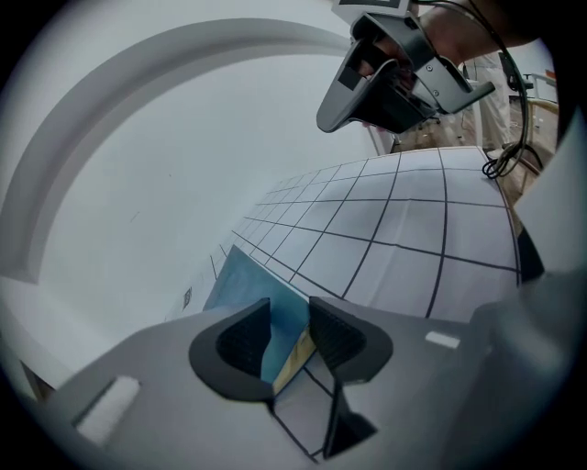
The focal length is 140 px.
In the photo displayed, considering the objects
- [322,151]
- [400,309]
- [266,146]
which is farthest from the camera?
[322,151]

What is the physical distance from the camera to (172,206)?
14.21 inches

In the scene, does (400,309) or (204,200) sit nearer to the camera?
(400,309)

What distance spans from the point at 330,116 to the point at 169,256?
55.6 cm

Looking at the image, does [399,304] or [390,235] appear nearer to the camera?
[399,304]

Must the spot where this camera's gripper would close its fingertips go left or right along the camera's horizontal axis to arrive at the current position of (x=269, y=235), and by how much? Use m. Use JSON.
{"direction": "left", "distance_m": 0.054}

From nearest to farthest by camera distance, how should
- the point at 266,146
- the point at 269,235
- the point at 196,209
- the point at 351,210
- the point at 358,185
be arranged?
the point at 351,210 → the point at 358,185 → the point at 269,235 → the point at 196,209 → the point at 266,146

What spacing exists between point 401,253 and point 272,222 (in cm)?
24.9

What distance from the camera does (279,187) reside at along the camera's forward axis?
1.568 feet

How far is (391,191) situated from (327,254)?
0.120 m

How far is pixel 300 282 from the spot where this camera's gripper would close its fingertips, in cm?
4.2

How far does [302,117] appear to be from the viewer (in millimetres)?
590

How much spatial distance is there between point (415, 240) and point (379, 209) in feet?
0.198

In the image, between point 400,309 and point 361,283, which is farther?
point 361,283

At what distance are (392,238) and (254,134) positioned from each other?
59.4cm

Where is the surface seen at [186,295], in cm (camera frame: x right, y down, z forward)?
(-34.1, 20.0, 36.1)

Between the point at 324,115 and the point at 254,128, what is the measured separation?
0.489 metres

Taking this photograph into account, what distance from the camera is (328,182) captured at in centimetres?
27.6

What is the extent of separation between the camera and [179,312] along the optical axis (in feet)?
1.036

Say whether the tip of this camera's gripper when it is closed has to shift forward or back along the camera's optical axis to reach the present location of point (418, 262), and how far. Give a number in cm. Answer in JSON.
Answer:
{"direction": "back", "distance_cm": 2.1}

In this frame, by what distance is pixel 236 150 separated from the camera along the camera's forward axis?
17.70 inches

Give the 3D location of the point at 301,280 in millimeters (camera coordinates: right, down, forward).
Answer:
(10, 54, 153)

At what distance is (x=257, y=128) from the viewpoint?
0.477 meters

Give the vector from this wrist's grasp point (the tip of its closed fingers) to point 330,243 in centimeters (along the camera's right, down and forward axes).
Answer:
(3.8, -4.1, 5.3)

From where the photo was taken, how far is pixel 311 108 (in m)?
0.614

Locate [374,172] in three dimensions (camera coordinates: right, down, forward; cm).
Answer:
(14.0, -10.5, 20.5)

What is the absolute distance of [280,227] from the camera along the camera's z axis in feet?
0.882
